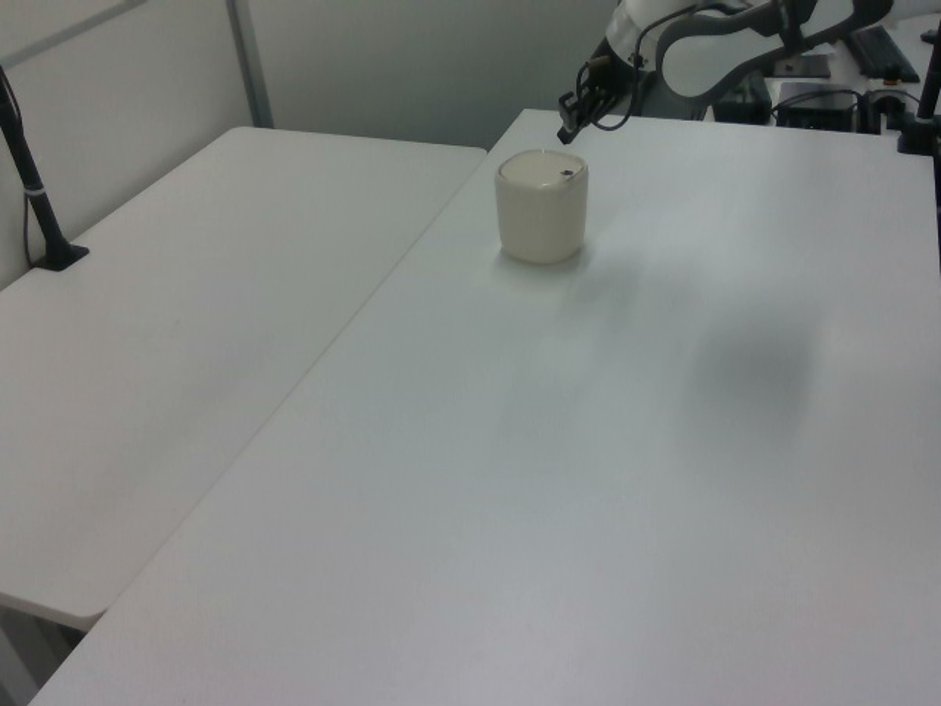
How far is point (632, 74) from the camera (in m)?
1.157
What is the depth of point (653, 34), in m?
1.099
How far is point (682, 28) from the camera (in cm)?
99.8
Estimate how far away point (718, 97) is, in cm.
101.9
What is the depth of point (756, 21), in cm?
95.1
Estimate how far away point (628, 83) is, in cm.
117.0
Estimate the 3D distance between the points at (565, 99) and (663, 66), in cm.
19.8
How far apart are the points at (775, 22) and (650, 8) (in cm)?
18.7
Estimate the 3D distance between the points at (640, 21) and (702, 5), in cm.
7.5
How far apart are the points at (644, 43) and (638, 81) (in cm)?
7.2
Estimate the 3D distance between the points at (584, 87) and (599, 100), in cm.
2.9
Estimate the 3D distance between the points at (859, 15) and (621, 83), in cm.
32.9
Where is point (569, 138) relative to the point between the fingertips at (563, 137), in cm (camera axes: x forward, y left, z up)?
-1.5, -0.7, -0.6
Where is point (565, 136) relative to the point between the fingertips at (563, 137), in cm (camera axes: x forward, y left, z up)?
-2.2, 0.0, -0.3
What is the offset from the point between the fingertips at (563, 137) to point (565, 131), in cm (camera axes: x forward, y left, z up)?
-2.5, 0.0, 0.2
